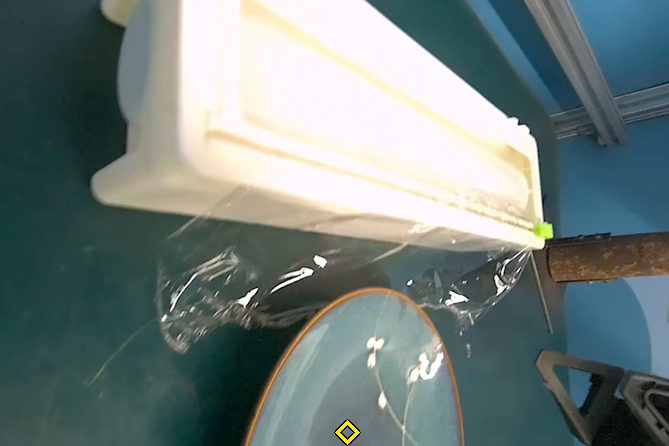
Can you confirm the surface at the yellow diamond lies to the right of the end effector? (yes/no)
yes

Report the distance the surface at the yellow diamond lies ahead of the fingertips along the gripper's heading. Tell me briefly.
Around 0.11 meters to go.

